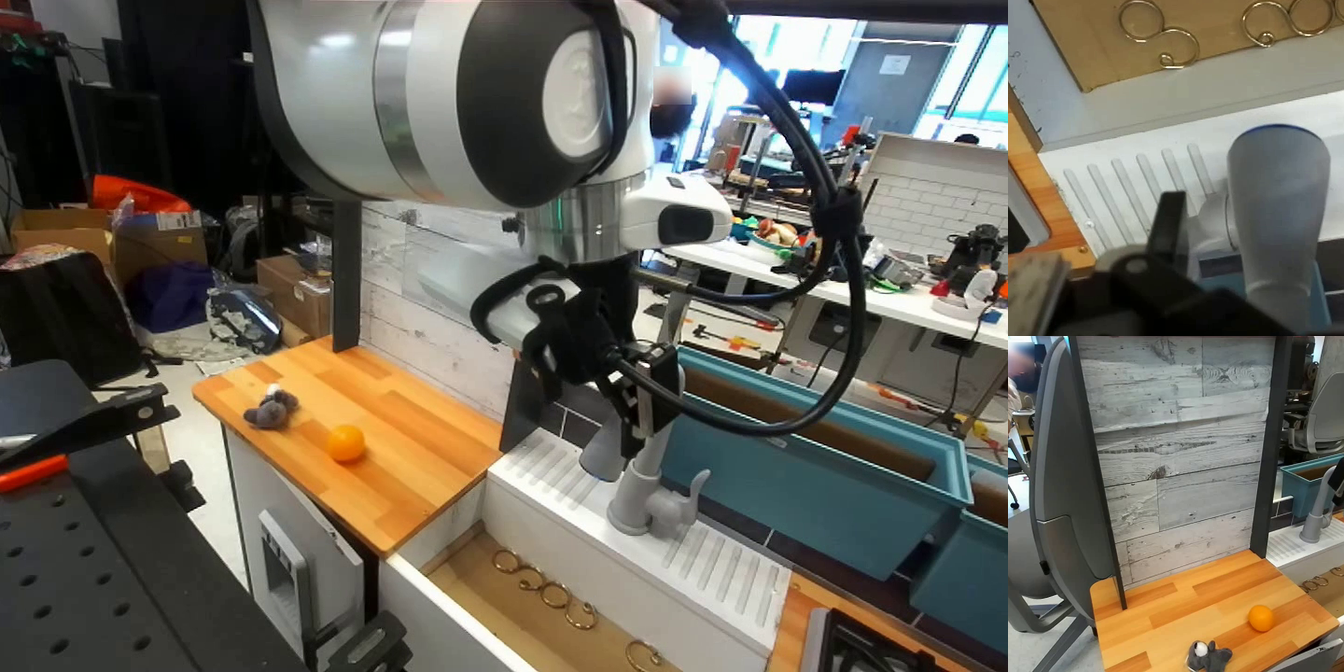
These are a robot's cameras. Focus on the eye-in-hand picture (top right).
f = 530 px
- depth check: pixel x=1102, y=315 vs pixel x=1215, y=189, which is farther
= pixel x=1215, y=189
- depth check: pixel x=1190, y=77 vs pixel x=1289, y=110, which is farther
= pixel x=1190, y=77
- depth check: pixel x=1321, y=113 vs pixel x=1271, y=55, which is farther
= pixel x=1271, y=55
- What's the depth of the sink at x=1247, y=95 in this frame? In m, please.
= 0.357
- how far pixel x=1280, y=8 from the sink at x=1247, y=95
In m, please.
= 0.083
